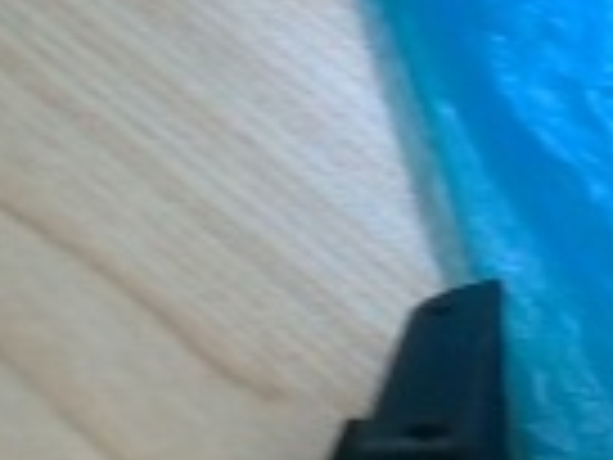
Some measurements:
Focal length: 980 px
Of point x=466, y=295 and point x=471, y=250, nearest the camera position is point x=466, y=295.
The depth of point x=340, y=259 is 0.122 meters.
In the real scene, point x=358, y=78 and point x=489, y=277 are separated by 0.034 meters, point to point.
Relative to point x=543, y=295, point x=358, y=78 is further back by 0.022 meters.
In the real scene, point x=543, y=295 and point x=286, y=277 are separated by 0.031 meters, point to point.
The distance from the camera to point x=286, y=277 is 0.122 meters.
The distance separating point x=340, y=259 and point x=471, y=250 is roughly 0.016 meters.
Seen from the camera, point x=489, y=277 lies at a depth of 0.115 meters.
